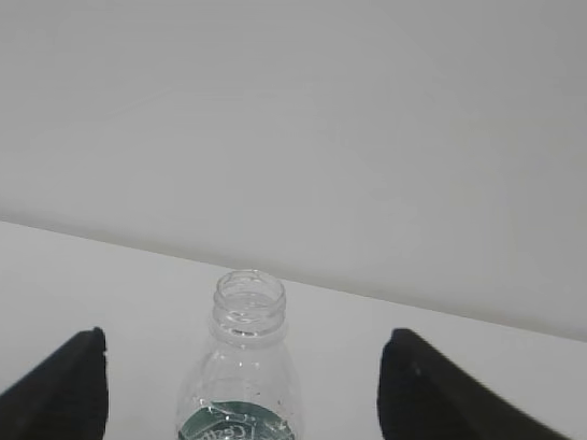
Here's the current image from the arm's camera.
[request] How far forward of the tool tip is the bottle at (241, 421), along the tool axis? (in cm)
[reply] Approx. 7.9 centimeters.
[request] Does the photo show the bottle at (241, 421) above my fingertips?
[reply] No.
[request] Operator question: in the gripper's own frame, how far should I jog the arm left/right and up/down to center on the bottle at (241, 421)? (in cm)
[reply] Right by 0.1 centimeters and down by 9.6 centimeters.
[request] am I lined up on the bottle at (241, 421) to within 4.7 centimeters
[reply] no
